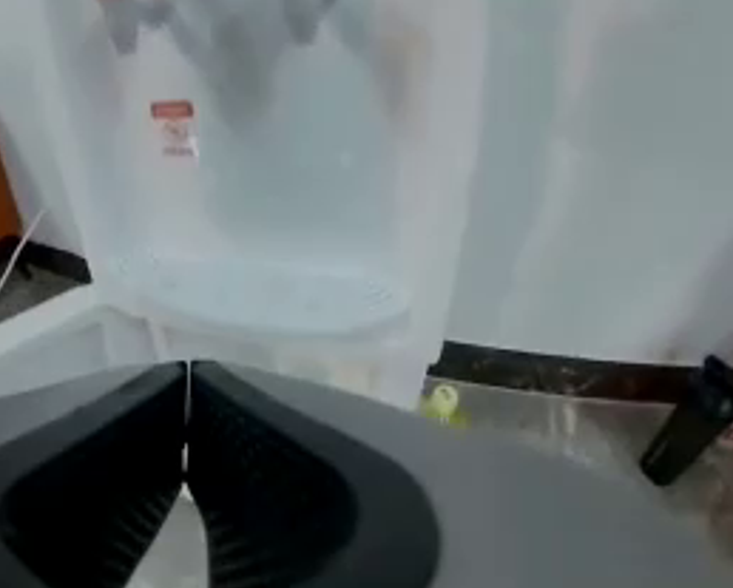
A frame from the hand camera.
> Please verify whether the lens is less than 49 centimetres from pixel (x=294, y=299). Write 1 for yes and 0 for no.
1
> Please tell me the depth of pixel (x=436, y=217) as seen from the camera. A rough figure will do. Write numbers in words.
Twenty-seven centimetres.
> Estimate depth: pixel (x=393, y=52). A rough figure will do. Write numbers in words.
Twenty-three centimetres.
> For this photo, is pixel (x=407, y=163) or pixel (x=561, y=55) closer to the camera?
Pixel (x=407, y=163).
> Pixel (x=436, y=217) to pixel (x=407, y=163), how far? A rough figure will do. Write numbers in words.
Four centimetres.
> Looking at this photo, what's the depth of pixel (x=541, y=143)? A rough figure will do. Write numbers in words.
Fifty-seven centimetres.
